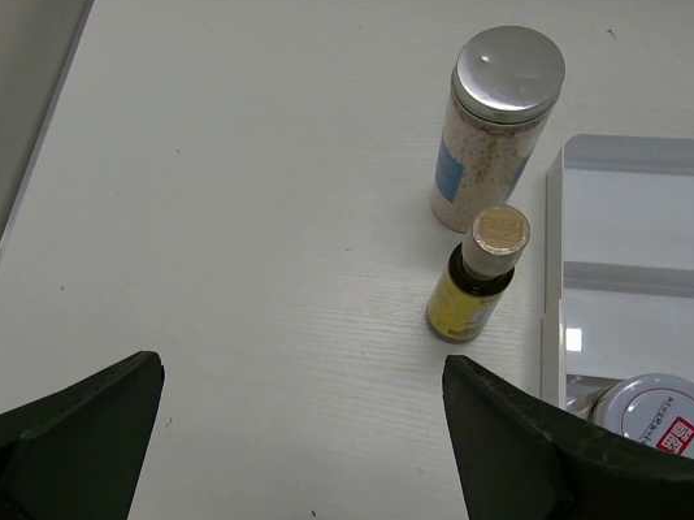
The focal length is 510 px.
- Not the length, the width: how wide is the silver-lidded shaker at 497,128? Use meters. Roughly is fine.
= 0.06
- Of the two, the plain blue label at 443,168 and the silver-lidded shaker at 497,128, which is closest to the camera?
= silver-lidded shaker
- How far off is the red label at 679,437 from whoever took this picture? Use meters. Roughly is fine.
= 0.25
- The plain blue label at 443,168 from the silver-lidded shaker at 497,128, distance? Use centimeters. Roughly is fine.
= 7
